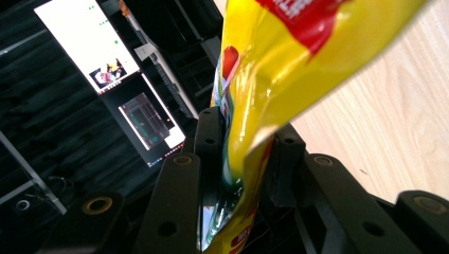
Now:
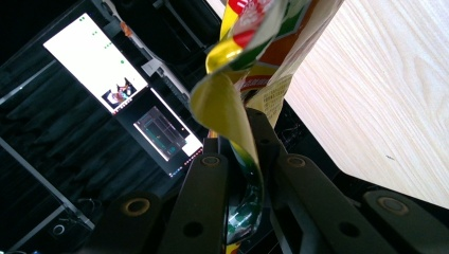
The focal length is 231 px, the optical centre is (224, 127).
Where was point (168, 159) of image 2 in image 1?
[149, 148]
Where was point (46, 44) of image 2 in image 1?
[37, 10]
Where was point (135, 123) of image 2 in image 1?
[120, 106]
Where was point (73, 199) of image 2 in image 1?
[44, 175]
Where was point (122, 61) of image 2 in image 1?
[116, 42]
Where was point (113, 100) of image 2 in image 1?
[101, 79]
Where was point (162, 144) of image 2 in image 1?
[145, 132]
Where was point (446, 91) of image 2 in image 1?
[424, 106]
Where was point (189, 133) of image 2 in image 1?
[173, 125]
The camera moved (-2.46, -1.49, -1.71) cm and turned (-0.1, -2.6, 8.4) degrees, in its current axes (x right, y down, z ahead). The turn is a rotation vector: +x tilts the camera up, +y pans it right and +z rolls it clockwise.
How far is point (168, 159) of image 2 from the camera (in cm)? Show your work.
Match in image 1: (149, 148)
Lens distortion: small
With the camera's turn undone = (149, 148) rotated by (0.1, 2.6, -8.4) degrees = (164, 157)
Disparity in x = 164 - 168 = -4 px, too small to triangulate
Depth ≈ 176.3 cm
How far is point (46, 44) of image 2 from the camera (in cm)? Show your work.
Match in image 1: (37, 10)
Lens distortion: small
With the camera's turn undone = (37, 10) rotated by (0.1, 2.6, -8.4) degrees = (39, 41)
Disparity in x = 39 - 46 = -7 px, too small to triangulate
Depth ≈ 157.6 cm
